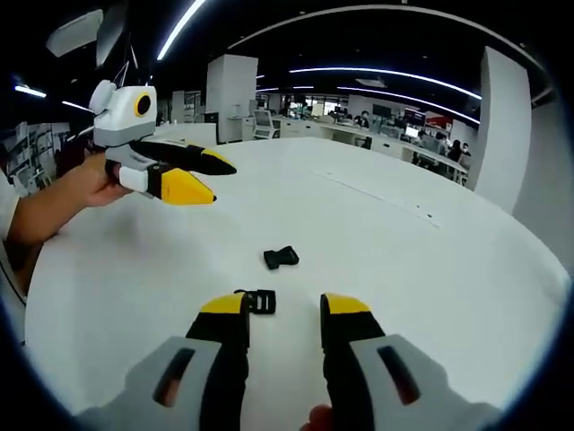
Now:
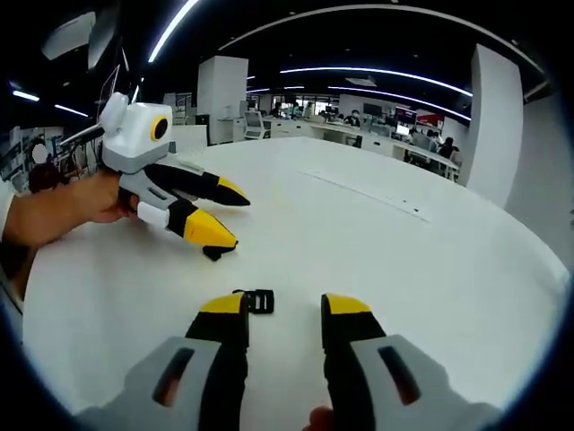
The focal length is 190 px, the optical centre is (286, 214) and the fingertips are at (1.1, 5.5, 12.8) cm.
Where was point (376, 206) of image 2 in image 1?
[385, 209]
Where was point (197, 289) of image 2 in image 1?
[200, 290]
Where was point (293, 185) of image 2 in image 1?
[302, 186]
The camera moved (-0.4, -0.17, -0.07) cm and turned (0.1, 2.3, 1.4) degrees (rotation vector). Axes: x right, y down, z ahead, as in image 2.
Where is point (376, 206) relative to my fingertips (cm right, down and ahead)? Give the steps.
Match in image 1: (385, 209)
Lens distortion: small
Corrected for the turn = (385, 209) rotated by (-0.1, -2.3, -1.4) degrees = (375, 207)
Disparity in x = 375 - 376 = -1 px, too small to triangulate
Depth by eye ≈ 29.1 cm
Right of the camera ≈ 14.9 cm
Down from the camera ≈ -1.5 cm
Offset = (right, down, depth) - fingertips = (14.9, -1.5, 29.1) - (1.1, 5.5, 12.8) = (13.8, -7.0, 16.3) cm
Between the fingers? no
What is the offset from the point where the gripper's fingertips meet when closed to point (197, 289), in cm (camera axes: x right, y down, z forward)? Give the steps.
Match in image 1: (200, 290)
Lens distortion: too large to triangulate
Depth by eye ≈ 13.7 cm
Right of the camera ≈ -7.4 cm
Down from the camera ≈ 6.2 cm
Offset = (right, down, depth) - fingertips = (-7.4, 6.2, 13.7) - (1.1, 5.5, 12.8) = (-8.5, 0.7, 0.9) cm
Between the fingers? no
